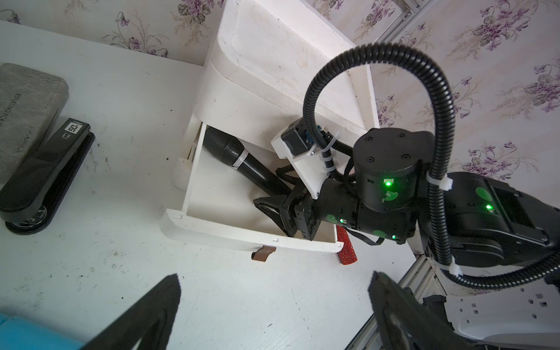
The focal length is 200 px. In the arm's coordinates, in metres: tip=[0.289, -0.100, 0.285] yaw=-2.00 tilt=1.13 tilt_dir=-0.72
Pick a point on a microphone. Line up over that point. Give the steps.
Microphone: pixel (242, 163)
Spot straight below the gripper: (182, 302)
Error right in the picture ≈ 0.026 m
Error up in the picture ≈ 0.167 m
Picture right, in the arm's axes = (cos(yaw), sin(yaw)) = (cos(-2.00), sin(-2.00)) = (-0.416, -0.909)
Picture up, in the arm's axes = (-sin(yaw), cos(yaw)) = (0.909, -0.416)
Move = error right × picture right + error up × picture up = 0.026 × (-0.416, -0.909) + 0.167 × (0.909, -0.416) = (0.141, -0.093) m
Goal = tip + move = (0.289, -0.100) + (0.141, -0.093) = (0.430, -0.193) m
Length of the move = √(0.141² + (-0.093)²) = 0.169 m
Lined up before moving (within 0.02 m)? 0.169 ≥ 0.02, so no
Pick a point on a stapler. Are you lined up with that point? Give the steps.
Stapler: pixel (45, 173)
Spot straight below the gripper: (182, 302)
Error right in the picture ≈ -0.191 m
Error up in the picture ≈ 0.119 m
Picture right, in the arm's axes = (cos(yaw), sin(yaw)) = (cos(-2.00), sin(-2.00)) = (-0.416, -0.909)
Picture up, in the arm's axes = (-sin(yaw), cos(yaw)) = (0.909, -0.416)
Move = error right × picture right + error up × picture up = -0.191 × (-0.416, -0.909) + 0.119 × (0.909, -0.416) = (0.188, 0.124) m
Goal = tip + move = (0.289, -0.100) + (0.188, 0.124) = (0.477, 0.024) m
Length of the move = √(0.188² + 0.124²) = 0.225 m
Lined up (within 0.02 m)? 0.225 ≥ 0.02, so no
